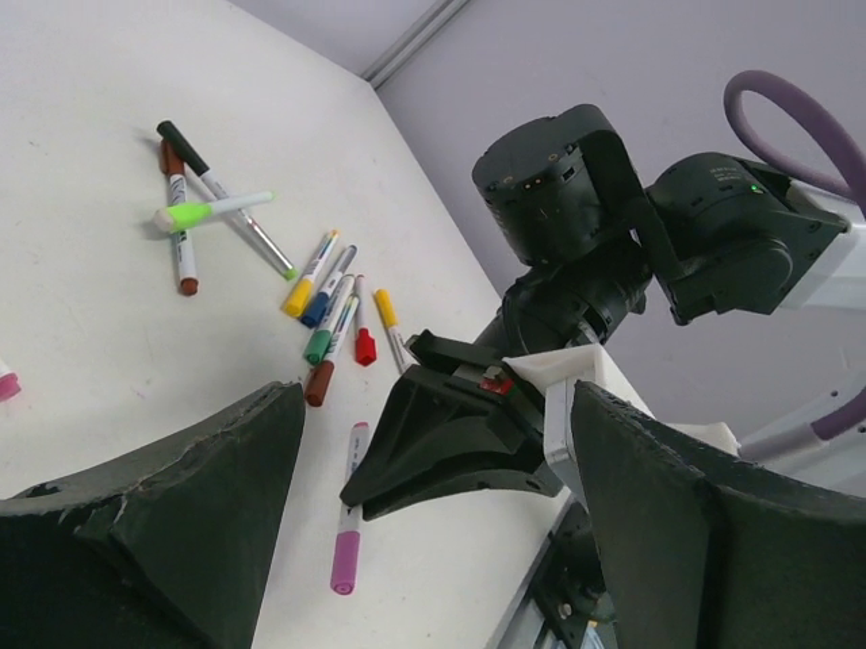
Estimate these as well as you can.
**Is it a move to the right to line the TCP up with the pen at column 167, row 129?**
No

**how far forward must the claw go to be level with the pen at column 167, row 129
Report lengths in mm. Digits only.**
259

